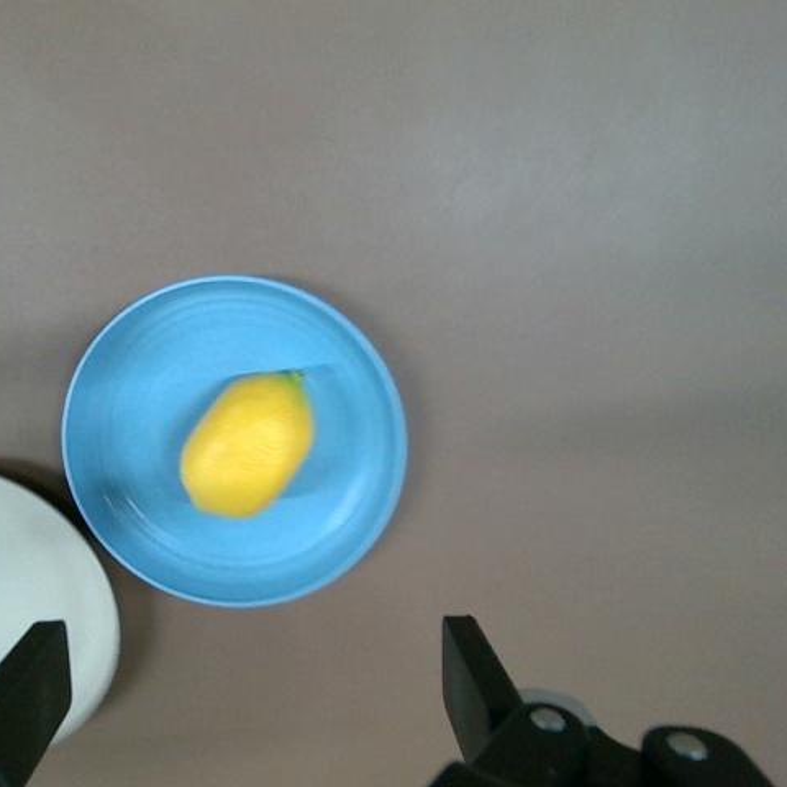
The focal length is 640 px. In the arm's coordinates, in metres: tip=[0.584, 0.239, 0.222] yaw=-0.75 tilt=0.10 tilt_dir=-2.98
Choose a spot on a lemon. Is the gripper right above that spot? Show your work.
Lemon: at (250, 443)
Spot straight below the gripper: (292, 457)
Error right in the picture ≈ -0.020 m
Error up in the picture ≈ 0.008 m
Picture right, in the arm's axes = (cos(yaw), sin(yaw)) = (cos(-0.75), sin(-0.75)) = (0.732, -0.682)
Picture up, in the arm's axes = (-sin(yaw), cos(yaw)) = (0.682, 0.732)
Move = error right × picture right + error up × picture up = -0.020 × (0.732, -0.682) + 0.008 × (0.682, 0.732) = (-0.009, 0.019) m
Goal = tip + move = (0.584, 0.239) + (-0.009, 0.019) = (0.575, 0.258) m
Length of the move = √((-0.009)² + 0.019²) = 0.021 m
Lined up (within 0.02 m)? 0.021 ≥ 0.02, so no
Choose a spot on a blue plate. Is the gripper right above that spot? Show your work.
Blue plate: at (154, 369)
Spot straight below the gripper: (292, 457)
Error right in the picture ≈ -0.082 m
Error up in the picture ≈ 0.036 m
Picture right, in the arm's axes = (cos(yaw), sin(yaw)) = (cos(-0.75), sin(-0.75)) = (0.732, -0.682)
Picture up, in the arm's axes = (-sin(yaw), cos(yaw)) = (0.682, 0.732)
Move = error right × picture right + error up × picture up = -0.082 × (0.732, -0.682) + 0.036 × (0.682, 0.732) = (-0.035, 0.082) m
Goal = tip + move = (0.584, 0.239) + (-0.035, 0.082) = (0.549, 0.321) m
Length of the move = √((-0.035)² + 0.082²) = 0.089 m
Lined up (within 0.02 m)? 0.089 ≥ 0.02, so no
